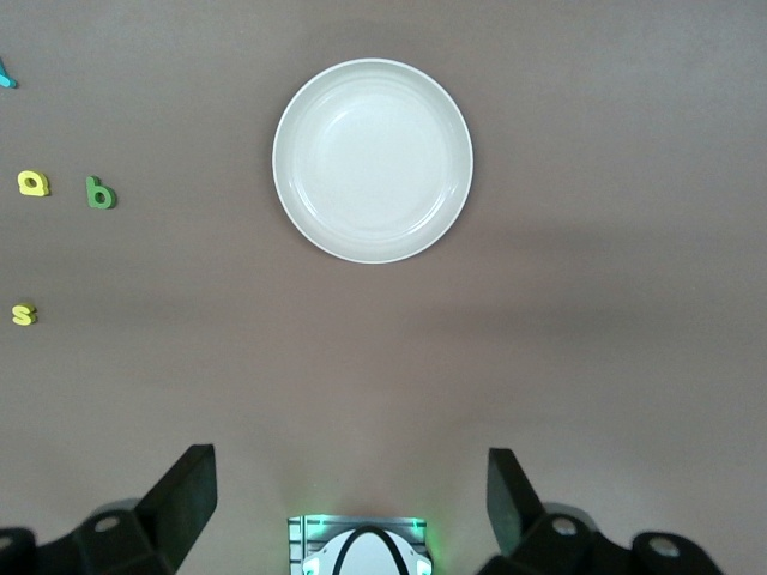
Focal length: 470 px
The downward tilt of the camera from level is 70 deg.
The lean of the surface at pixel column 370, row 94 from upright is 81 deg.
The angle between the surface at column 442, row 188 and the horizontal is 21 deg.
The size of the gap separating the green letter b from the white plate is 173 millimeters.
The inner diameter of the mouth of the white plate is 187 millimeters.
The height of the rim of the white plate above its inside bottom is 17 millimeters.
